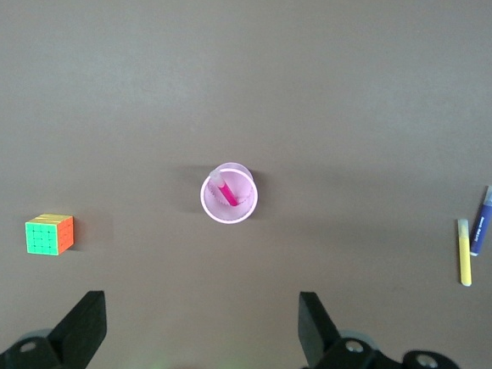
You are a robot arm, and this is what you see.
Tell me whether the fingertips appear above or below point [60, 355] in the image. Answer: Above.
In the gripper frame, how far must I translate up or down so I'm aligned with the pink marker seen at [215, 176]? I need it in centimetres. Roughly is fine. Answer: Up 5 cm.
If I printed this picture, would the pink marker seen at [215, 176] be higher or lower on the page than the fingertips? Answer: Higher.
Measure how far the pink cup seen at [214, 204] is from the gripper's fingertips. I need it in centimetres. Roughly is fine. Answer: 41 cm.
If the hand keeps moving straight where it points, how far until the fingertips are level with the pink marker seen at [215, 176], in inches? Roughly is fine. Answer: 14 in.
